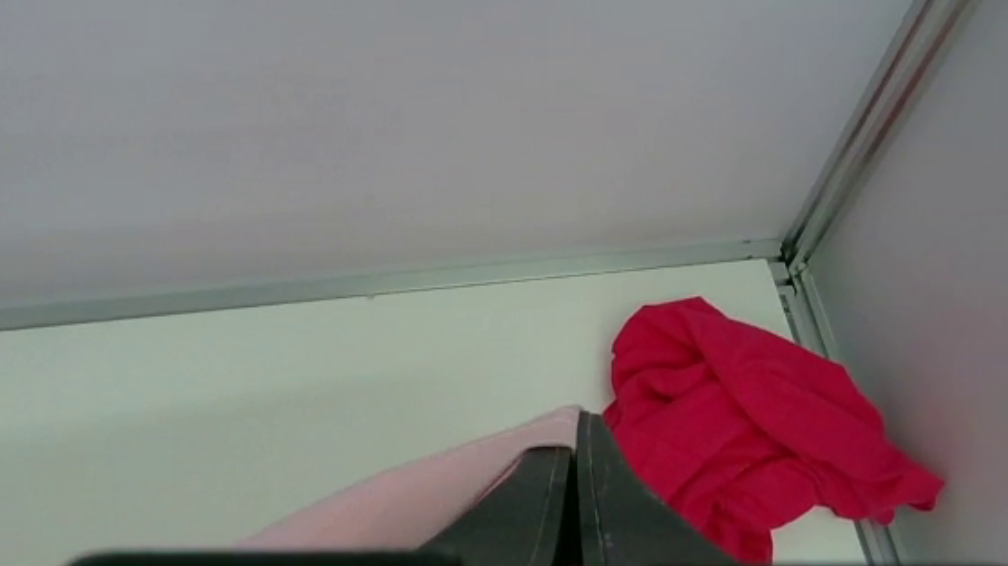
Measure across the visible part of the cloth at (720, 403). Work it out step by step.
Actual span ≈ 24.8 cm
Edge pixels: (630, 319), (842, 516)
Apparent span = sqrt((842 - 630)^2 + (516 - 319)^2) = 289 px
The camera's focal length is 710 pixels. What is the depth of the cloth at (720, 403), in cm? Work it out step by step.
Depth = focal length * actual span / apparent span = 710 * 24.8 / 289 = 60.9 cm
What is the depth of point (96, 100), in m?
0.47
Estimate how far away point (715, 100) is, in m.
0.57
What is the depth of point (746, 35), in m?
0.52
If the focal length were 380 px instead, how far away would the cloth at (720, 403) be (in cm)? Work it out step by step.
Depth = focal length * actual span / apparent span = 380 * 24.8 / 289 = 32.6 cm
